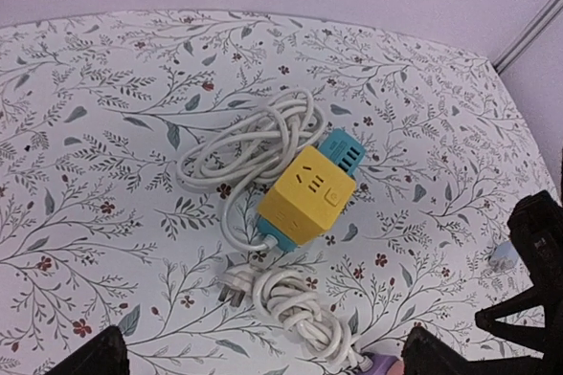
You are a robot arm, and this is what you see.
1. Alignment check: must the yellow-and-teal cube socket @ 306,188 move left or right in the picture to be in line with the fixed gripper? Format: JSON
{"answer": "left"}
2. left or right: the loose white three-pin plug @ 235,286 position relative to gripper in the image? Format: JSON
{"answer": "left"}
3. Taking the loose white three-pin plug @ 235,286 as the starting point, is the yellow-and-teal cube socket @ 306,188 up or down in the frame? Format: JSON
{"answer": "up"}
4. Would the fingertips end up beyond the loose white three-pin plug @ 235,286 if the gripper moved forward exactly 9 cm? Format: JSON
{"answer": false}
